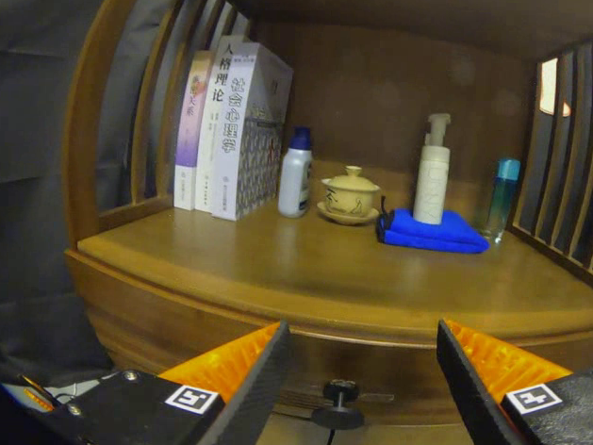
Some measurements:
The countertop near x=337, y=278 appears at a camera distance of 25.9cm.
In this image, the depth of the folded blue cloth near x=433, y=233 is roughly 34.2cm.
In camera coordinates, the saucer near x=348, y=220 has a depth of 40.2cm.
The depth of the white pump bottle near x=433, y=173 is 39.1cm.
The actual distance between the folded blue cloth near x=433, y=233 and the spot at pixel x=316, y=5 is close to 41.6cm.
The estimated depth of the slim teal bottle near x=502, y=194 from the camera is 37.1cm.
The picture puts the blue cap near x=302, y=139 at a depth of 39.2cm.
Out of the spot at pixel x=363, y=176 and the spot at pixel x=191, y=107, the one further from the camera is the spot at pixel x=363, y=176.
